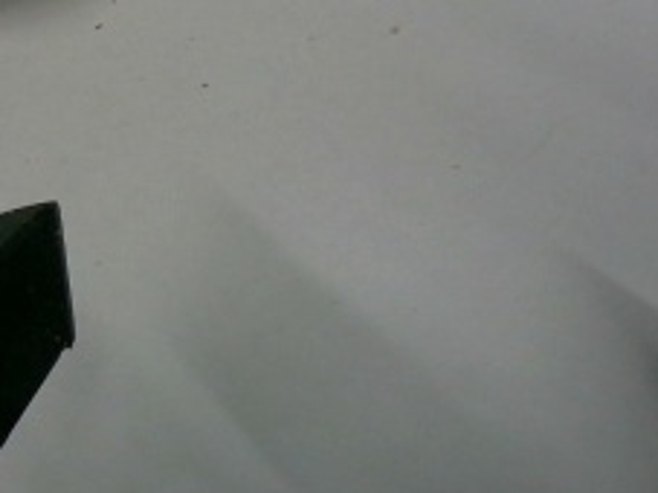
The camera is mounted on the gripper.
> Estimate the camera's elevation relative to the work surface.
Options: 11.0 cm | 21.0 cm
11.0 cm
